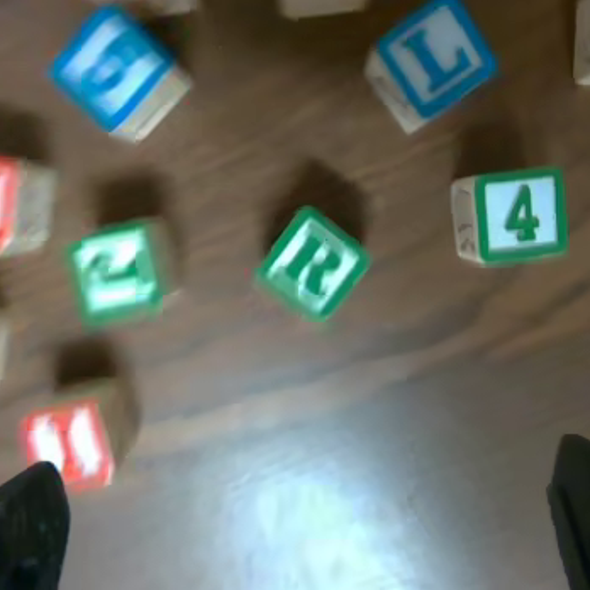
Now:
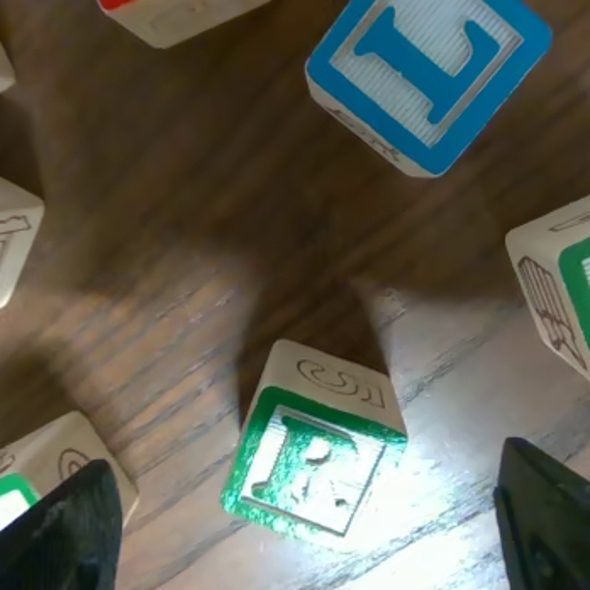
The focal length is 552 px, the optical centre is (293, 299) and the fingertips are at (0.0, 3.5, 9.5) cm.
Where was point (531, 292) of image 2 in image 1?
[457, 213]
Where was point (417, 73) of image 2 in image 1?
[428, 65]
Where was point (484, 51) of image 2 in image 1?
[462, 65]
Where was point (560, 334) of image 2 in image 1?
[466, 235]
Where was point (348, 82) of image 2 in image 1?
[394, 59]
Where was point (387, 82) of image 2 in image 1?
[413, 64]
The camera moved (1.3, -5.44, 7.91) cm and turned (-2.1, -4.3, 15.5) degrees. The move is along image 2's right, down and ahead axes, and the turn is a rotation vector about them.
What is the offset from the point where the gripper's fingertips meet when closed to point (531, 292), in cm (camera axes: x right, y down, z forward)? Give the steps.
In image 1: (457, 213)
Lens distortion: small
With the camera's turn undone = (457, 213) rotated by (2.1, 4.3, -15.5) degrees = (471, 142)
Parallax in y = 142 - 292 = -150 px
Pixels from centre = 142 - 299 = -157 px
Depth = (focal length * move down - pixels from centre * move ahead) / parallax = (552 * (-5.44) - (-157) * 7.91) / (-150) = (-3002.88 - (-1241.87)) / (-150) = -1761.01 / (-150) = 11.7 cm
Right of the camera = (x - centre x) * depth / focal length = (531 - 293) * 11.7 / 552 = 5.0 cm
Down from the camera = (y - centre y) * depth / focal length = (292 - 299) * 11.7 / 552 = -0.1 cm
From the fingertips = (right, down, depth) - fingertips = (5.0, -0.1, 11.7) - (0.0, 3.5, 9.5) = (5.0, -3.6, 2.2) cm
Is that point where the fingertips would close? no
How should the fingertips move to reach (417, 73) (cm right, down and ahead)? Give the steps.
In image 1: (428, 65)
Lens distortion: small
With the camera's turn undone = (428, 65) rotated by (2.1, 4.3, -15.5) degrees = (402, 2)
Parallax in y = 2 - 73 = -71 px
Pixels from centre = 2 - 299 = -297 px
Depth = (focal length * move down - pixels from centre * move ahead) / parallax = (552 * (-5.44) - (-297) * 7.91) / (-71) = (-3002.88 - (-2349.27)) / (-71) = -653.61 / (-71) = 9.2 cm
Right of the camera = (x - centre x) * depth / focal length = (417 - 293) * 9.2 / 552 = 2.1 cm
Down from the camera = (y - centre y) * depth / focal length = (73 - 299) * 9.2 / 552 = -3.8 cm
From the fingertips = (right, down, depth) - fingertips = (2.1, -3.8, 9.2) - (0.0, 3.5, 9.5) = (2.1, -7.3, -0.3) cm
Is that point where the fingertips would close? no
